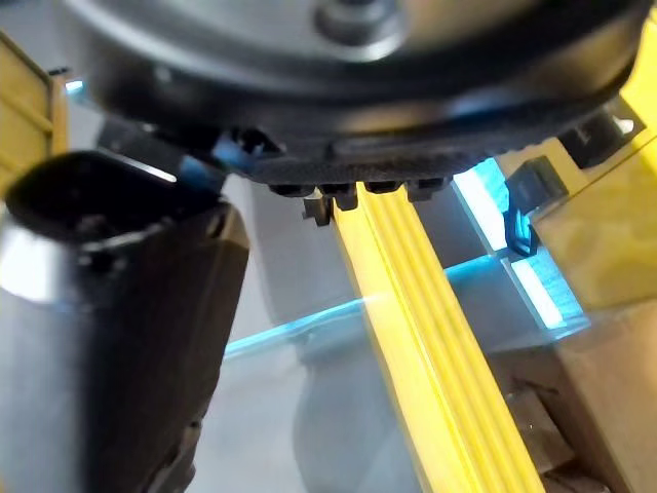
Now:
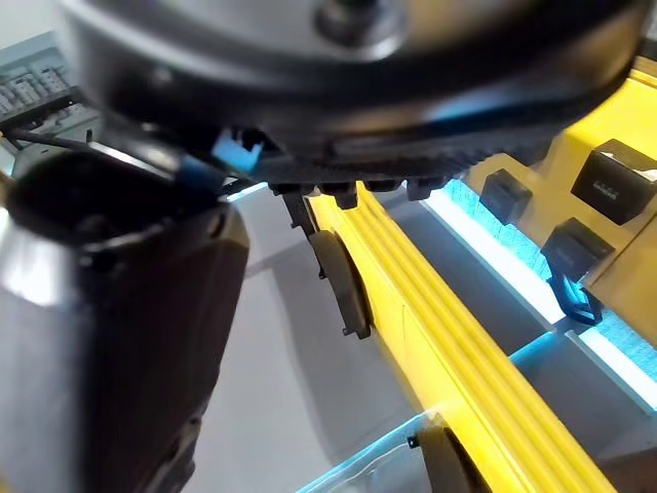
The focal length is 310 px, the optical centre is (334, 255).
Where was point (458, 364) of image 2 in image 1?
[389, 242]
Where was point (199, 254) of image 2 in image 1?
on the gripper
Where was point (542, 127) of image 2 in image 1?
on the gripper
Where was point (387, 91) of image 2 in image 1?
on the gripper
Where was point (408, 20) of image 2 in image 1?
on the gripper
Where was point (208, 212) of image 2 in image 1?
on the gripper
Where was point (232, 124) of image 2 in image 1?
on the gripper
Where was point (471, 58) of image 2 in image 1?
on the gripper
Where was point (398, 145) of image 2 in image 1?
on the gripper
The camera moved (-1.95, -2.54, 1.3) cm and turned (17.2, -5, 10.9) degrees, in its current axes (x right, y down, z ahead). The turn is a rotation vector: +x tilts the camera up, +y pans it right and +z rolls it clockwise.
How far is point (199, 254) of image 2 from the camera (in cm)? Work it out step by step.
Same point in image 1: it moves with the camera, so can't triangulate
Depth ≈ 6.0 cm
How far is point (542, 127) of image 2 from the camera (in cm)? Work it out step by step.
Same point in image 1: it moves with the camera, so can't triangulate
Depth ≈ 5.3 cm
